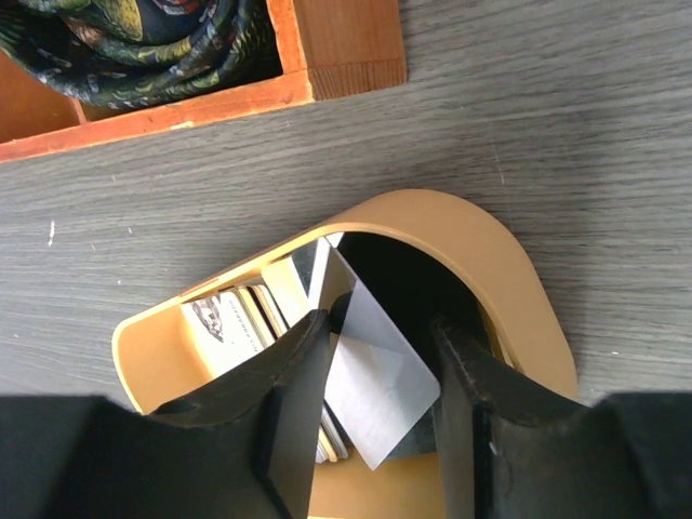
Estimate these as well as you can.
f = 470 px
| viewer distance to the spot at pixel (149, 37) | 0.111m. |
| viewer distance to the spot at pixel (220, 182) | 0.198m. |
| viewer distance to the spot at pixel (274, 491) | 0.078m. |
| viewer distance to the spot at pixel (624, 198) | 0.116m. |
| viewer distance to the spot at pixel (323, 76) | 0.103m. |
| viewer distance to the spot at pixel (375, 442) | 0.150m. |
